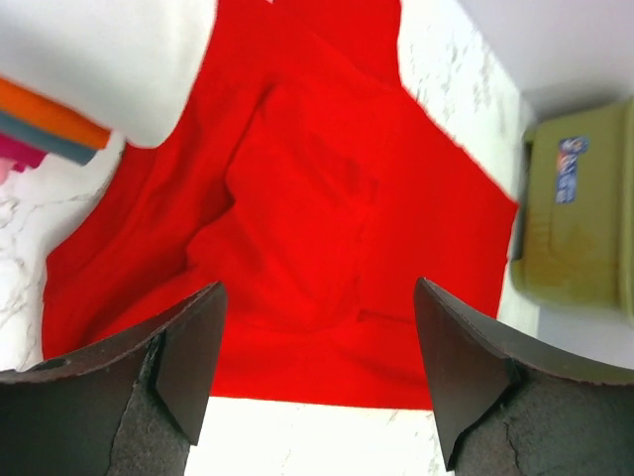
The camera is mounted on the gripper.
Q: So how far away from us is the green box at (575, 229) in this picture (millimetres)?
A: 621 mm
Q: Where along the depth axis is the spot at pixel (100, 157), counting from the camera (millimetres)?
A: 244 mm
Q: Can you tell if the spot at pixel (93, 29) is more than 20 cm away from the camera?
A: no
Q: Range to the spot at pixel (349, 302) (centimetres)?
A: 39.3 cm
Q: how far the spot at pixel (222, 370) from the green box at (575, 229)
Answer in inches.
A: 23.4 in
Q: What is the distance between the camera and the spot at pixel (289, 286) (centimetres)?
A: 34.0 cm
